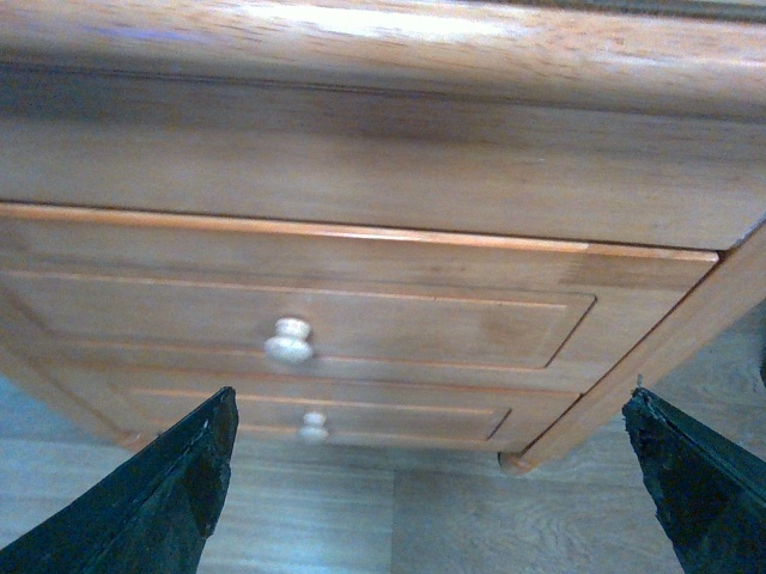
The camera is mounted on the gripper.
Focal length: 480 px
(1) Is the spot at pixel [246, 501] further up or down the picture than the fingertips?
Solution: down
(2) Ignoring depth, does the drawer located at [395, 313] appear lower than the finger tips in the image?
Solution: no
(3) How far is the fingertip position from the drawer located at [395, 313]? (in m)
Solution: 0.134 meters
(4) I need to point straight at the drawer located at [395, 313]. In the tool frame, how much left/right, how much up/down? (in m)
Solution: left by 0.003 meters; down by 0.056 meters
